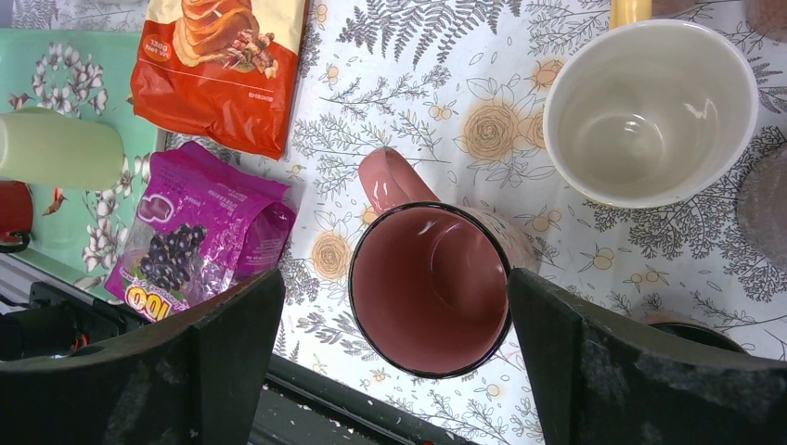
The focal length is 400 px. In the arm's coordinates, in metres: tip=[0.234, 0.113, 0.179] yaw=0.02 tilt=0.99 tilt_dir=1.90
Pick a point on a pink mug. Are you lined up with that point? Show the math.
Pink mug: pixel (438, 254)
Spot straight below the gripper: (488, 261)
Offset right in the picture ≈ -0.036 m
Offset up in the picture ≈ 0.006 m
Picture right, in the arm's axes = (cos(yaw), sin(yaw)) = (cos(0.02), sin(0.02)) = (1.000, 0.020)
Picture up, in the arm's axes = (-sin(yaw), cos(yaw)) = (-0.020, 1.000)
Move = offset right × picture right + offset up × picture up = -0.036 × (1.000, 0.020) + 0.006 × (-0.020, 1.000) = (-0.036, 0.005) m
Target = tip + move = (0.234, 0.113) + (-0.036, 0.005) = (0.198, 0.118) m
Length of the move = √((-0.036)² + 0.005²) = 0.036 m
Lined up (within 0.02 m)? 0.036 ≥ 0.02, so no
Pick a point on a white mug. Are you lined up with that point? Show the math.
White mug: pixel (651, 110)
Spot straight below the gripper: (488, 261)
Offset right in the picture ≈ 0.106 m
Offset up in the picture ≈ 0.096 m
Picture right, in the arm's axes = (cos(yaw), sin(yaw)) = (cos(0.02), sin(0.02)) = (1.000, 0.020)
Picture up, in the arm's axes = (-sin(yaw), cos(yaw)) = (-0.020, 1.000)
Move = offset right × picture right + offset up × picture up = 0.106 × (1.000, 0.020) + 0.096 × (-0.020, 1.000) = (0.104, 0.098) m
Target = tip + move = (0.234, 0.113) + (0.104, 0.098) = (0.338, 0.211) m
Length of the move = √(0.104² + 0.098²) = 0.143 m
Lined up (within 0.02 m)? 0.143 ≥ 0.02, so no
